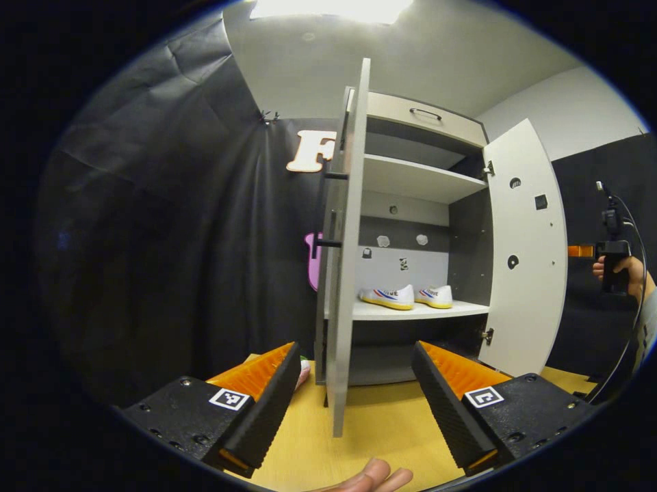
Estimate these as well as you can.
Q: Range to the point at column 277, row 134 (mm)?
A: 921 mm
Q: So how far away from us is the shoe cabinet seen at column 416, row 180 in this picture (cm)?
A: 61.3 cm
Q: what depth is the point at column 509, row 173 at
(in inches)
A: 16.9 in
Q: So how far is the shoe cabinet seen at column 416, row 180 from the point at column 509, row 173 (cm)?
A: 29.9 cm
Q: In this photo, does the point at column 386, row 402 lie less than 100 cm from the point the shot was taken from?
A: yes
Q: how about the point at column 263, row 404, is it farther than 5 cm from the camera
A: yes
